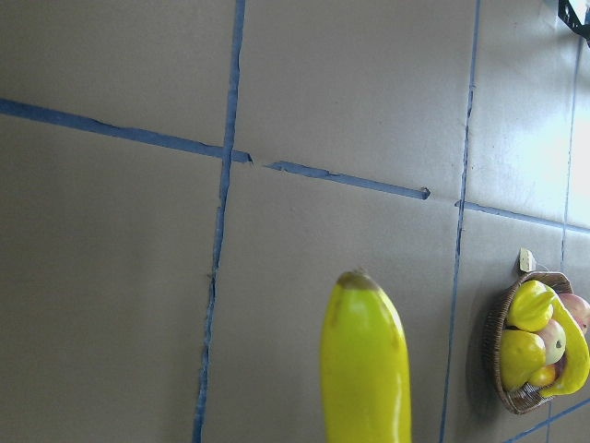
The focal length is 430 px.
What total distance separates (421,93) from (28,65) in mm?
443

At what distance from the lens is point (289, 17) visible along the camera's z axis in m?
0.419

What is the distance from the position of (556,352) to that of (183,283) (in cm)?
61.1

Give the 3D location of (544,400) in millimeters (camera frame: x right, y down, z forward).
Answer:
(421, 298, 722)

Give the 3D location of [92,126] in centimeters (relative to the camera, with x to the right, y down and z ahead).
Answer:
(-14.8, -7.1, 31.2)

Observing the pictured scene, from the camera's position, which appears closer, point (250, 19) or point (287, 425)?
point (250, 19)

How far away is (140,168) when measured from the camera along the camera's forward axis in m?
0.335

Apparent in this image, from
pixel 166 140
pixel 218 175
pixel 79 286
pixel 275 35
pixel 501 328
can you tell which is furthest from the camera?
pixel 501 328

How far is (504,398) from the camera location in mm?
638

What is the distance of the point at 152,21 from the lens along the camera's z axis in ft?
1.104

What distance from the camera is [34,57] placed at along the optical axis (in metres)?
0.288

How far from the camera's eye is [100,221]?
0.318 metres

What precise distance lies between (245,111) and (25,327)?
0.800 ft

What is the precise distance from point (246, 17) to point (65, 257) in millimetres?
257

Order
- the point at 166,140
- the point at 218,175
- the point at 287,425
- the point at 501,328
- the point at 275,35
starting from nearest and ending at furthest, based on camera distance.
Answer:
1. the point at 166,140
2. the point at 218,175
3. the point at 275,35
4. the point at 287,425
5. the point at 501,328

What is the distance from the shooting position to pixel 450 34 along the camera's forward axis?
59.4 centimetres

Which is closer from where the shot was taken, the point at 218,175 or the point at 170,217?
the point at 170,217

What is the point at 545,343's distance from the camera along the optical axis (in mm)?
664

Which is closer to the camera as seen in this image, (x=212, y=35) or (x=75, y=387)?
(x=75, y=387)

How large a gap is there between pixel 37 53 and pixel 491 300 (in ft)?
2.229

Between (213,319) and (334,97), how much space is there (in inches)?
10.29

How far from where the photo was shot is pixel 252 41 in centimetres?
39.5

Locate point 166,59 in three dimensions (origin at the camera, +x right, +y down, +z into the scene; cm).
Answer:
(-10.4, -13.2, 34.4)
